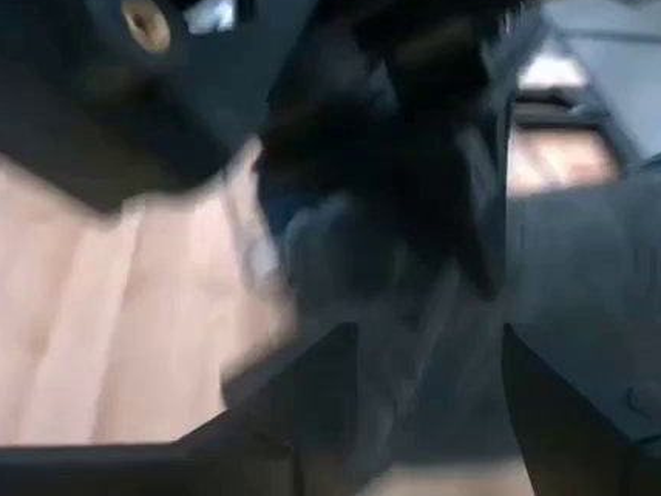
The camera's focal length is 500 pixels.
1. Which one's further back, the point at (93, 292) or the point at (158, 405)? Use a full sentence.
When the point at (93, 292) and the point at (158, 405) are compared by camera distance, the farther is the point at (93, 292).
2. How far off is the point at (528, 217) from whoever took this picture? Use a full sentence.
The point at (528, 217) lies at roughly 16 centimeters from the camera.
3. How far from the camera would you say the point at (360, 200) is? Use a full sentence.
The distance between the camera and the point at (360, 200) comes out to 15 centimeters.
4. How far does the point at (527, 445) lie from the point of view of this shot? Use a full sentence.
In this image, the depth of the point at (527, 445) is roughly 9 centimeters.
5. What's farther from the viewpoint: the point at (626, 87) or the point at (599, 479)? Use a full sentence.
Of the point at (626, 87) and the point at (599, 479), the more distant from the viewpoint is the point at (626, 87).
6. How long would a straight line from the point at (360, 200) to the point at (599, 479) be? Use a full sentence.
distance from the point at (360, 200) to the point at (599, 479) is roughly 10 centimeters
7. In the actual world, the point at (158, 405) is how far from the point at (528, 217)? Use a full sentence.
Going straight from the point at (158, 405) to the point at (528, 217) covers 31 centimeters.
